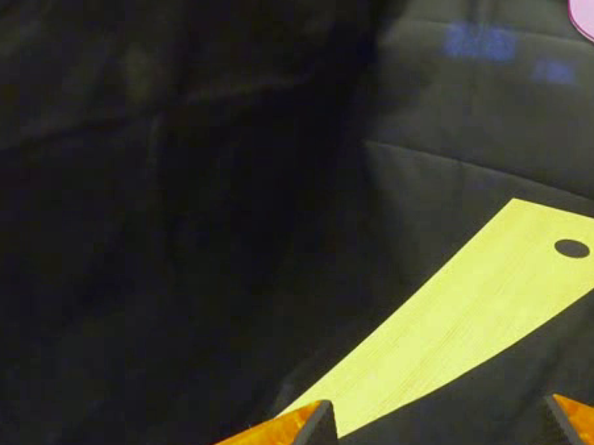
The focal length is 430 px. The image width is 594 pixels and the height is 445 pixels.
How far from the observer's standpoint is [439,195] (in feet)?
3.00

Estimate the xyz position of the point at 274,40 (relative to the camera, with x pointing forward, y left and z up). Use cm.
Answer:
(59.6, 5.5, 31.5)

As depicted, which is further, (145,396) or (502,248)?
(145,396)

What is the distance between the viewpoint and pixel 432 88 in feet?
2.74

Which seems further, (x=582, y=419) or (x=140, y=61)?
(x=140, y=61)

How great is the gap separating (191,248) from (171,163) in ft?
0.49

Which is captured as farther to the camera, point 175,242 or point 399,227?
point 399,227

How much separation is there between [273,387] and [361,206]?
518 mm

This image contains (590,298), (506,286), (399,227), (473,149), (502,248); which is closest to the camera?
(590,298)

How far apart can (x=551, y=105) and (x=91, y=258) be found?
0.83 meters

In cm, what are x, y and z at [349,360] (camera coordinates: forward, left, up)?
(33.1, -3.8, -13.0)

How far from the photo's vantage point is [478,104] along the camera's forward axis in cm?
78.4

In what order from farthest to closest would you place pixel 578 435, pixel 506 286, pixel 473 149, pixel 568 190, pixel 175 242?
pixel 473 149 > pixel 568 190 > pixel 175 242 > pixel 506 286 > pixel 578 435

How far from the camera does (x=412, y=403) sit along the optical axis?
0.884ft

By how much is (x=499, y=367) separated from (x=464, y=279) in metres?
0.16

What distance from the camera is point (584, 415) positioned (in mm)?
95

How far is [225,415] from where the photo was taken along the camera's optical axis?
29.56 inches

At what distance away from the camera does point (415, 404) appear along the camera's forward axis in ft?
0.88

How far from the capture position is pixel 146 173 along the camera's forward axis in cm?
50.9

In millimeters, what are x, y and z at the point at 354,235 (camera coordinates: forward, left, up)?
(1000, -139, -34)

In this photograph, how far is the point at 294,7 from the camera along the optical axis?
594mm

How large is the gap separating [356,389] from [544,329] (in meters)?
0.18

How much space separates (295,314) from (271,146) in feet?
1.38
